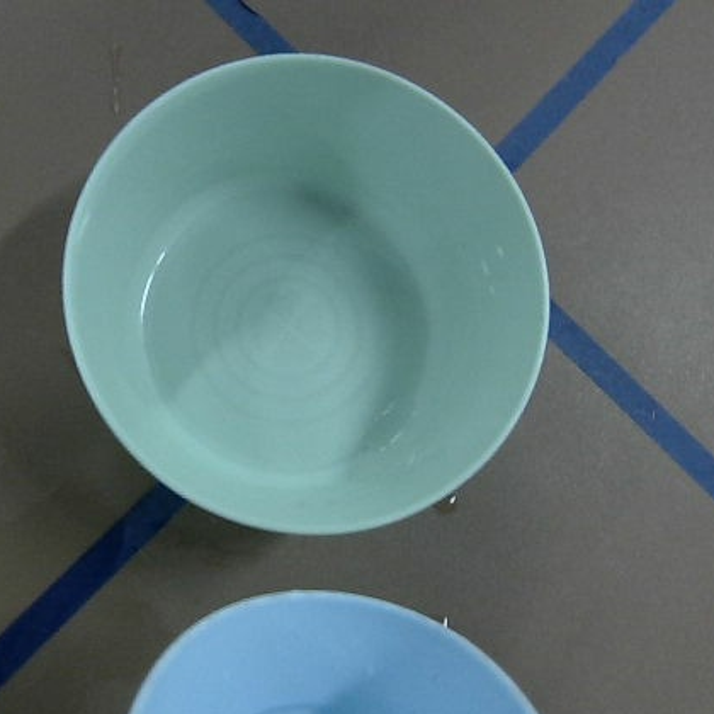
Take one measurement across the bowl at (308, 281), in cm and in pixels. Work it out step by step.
Real size ~ 12.2 cm
Edge pixels: (132, 120), (478, 466)
Size in pixels = sqrt((478 - 132)**2 + (466 - 120)**2) = 489 px
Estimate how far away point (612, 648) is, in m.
0.228
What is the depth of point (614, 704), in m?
0.226
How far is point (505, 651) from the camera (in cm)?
22.6
